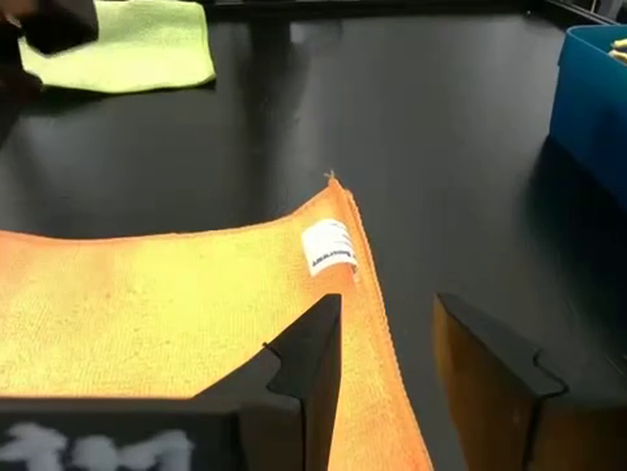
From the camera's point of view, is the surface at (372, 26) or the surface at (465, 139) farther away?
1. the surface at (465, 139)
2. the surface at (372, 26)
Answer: 2
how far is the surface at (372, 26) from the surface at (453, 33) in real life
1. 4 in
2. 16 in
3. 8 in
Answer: 1
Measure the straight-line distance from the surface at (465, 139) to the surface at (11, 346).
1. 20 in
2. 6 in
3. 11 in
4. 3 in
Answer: 3
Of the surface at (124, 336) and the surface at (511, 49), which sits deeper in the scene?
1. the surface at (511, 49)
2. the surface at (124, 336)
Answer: 1
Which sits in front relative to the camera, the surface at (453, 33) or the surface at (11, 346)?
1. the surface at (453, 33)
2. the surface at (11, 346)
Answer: 2
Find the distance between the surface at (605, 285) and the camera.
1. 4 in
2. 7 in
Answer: 2
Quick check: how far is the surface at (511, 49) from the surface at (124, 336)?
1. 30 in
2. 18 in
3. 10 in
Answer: 2
